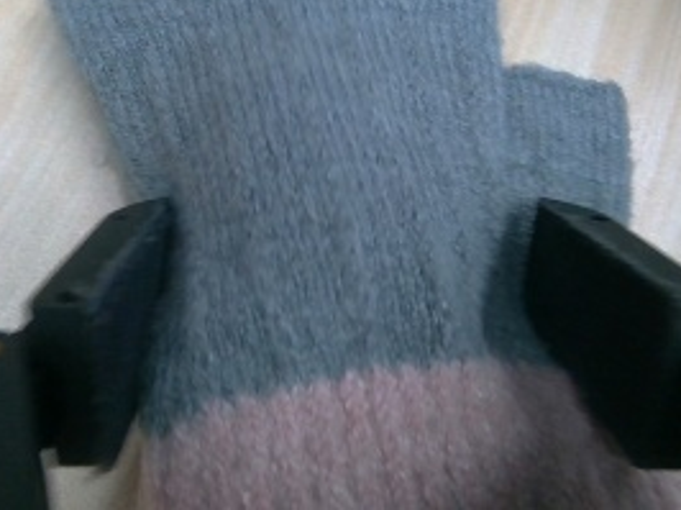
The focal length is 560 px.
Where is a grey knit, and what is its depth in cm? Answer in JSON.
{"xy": [318, 111], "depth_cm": 9.1}
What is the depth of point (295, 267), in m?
0.083
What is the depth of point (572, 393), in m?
0.082
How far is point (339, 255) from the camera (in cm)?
8.3
